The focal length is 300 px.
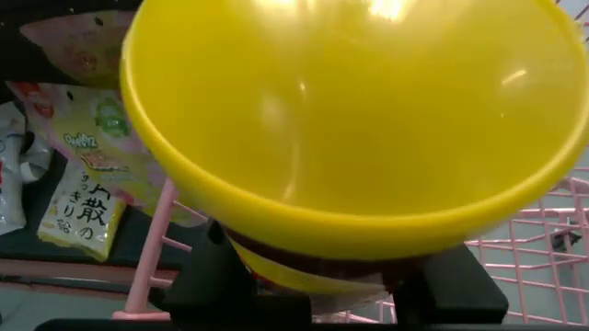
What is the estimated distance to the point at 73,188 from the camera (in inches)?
17.36

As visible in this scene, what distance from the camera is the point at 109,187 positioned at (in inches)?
13.85

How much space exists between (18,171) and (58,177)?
2.10 inches

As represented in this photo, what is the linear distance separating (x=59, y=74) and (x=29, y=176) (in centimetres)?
24.4

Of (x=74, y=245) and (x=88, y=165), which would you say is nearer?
(x=88, y=165)

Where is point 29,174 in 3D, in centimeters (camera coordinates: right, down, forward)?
(-41.1, 1.4, 48.2)

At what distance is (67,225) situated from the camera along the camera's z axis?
425 mm

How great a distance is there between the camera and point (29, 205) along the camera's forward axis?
48.3 centimetres

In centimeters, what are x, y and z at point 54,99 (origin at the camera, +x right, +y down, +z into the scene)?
(-21.7, -6.0, 28.0)

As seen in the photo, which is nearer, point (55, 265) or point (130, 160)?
point (130, 160)

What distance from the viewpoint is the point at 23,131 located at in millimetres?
500

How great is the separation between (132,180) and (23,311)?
106.1cm

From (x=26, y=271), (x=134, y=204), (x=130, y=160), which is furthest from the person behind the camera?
(x=26, y=271)

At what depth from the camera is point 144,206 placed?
14.27 inches

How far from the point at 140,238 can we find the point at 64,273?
0.147 metres

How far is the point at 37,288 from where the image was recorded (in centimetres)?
95.3

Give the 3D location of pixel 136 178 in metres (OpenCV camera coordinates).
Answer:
(-0.156, 0.013, 0.307)

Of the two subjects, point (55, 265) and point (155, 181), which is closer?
point (155, 181)

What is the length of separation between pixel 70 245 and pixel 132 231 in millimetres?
94

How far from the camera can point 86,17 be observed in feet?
0.956

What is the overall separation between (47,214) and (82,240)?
0.074 m

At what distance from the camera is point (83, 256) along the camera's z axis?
418 millimetres

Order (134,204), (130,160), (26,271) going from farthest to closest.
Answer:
1. (26,271)
2. (134,204)
3. (130,160)
